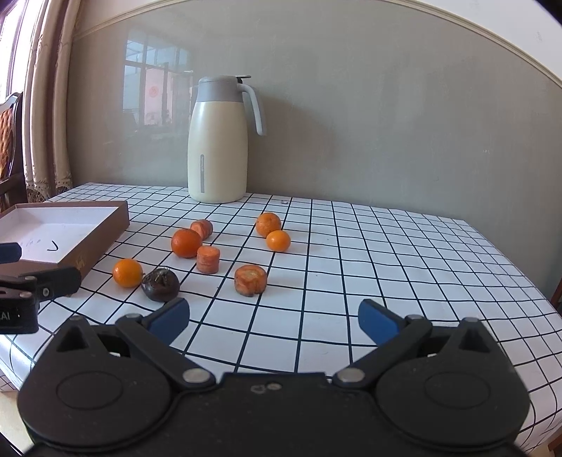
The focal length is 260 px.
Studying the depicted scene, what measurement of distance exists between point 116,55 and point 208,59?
33.8 cm

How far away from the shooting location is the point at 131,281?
263 millimetres

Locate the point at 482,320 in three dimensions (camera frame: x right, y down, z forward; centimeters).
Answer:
(25.8, 10.1, 23.8)

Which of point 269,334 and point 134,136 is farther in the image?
point 134,136

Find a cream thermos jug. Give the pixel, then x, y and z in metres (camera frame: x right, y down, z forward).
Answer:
(218,141), at (-0.114, -0.197, 0.495)

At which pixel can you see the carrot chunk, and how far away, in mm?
(250, 278), 279 mm

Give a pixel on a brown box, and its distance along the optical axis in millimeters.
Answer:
(70, 229), 386 millimeters

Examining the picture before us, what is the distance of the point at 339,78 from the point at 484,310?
0.554 m

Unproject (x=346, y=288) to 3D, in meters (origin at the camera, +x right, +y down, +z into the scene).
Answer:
(0.086, 0.060, 0.305)

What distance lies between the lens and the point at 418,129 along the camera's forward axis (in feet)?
1.746

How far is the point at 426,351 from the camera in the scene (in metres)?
0.077

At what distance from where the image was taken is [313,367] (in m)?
0.198

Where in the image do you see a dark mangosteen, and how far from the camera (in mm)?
(161,285), 255 mm

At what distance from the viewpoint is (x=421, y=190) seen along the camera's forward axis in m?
0.588

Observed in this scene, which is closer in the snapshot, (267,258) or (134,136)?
(267,258)

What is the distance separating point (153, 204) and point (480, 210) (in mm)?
857

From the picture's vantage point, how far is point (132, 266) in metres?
0.267

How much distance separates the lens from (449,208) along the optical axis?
59.1 centimetres

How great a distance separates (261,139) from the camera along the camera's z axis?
0.603 m

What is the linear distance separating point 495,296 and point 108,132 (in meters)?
1.012

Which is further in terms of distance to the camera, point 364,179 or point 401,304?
point 364,179
